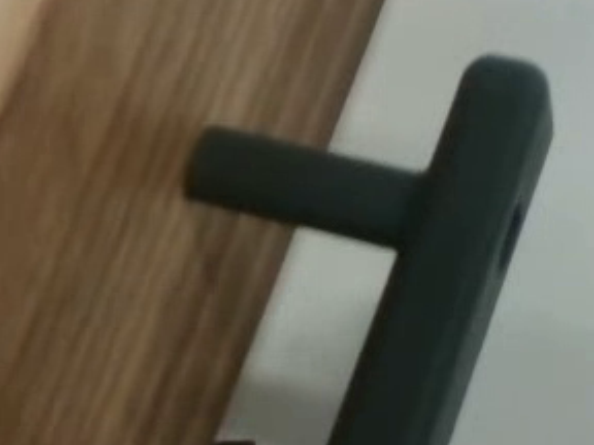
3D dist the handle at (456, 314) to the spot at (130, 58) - 58 millimeters.
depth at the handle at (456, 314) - 171 millimeters.
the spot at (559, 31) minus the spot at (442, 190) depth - 105 millimeters.
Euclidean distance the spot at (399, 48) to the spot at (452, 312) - 134 millimeters.
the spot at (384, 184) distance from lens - 186 millimeters.
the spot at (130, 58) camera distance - 177 millimeters.
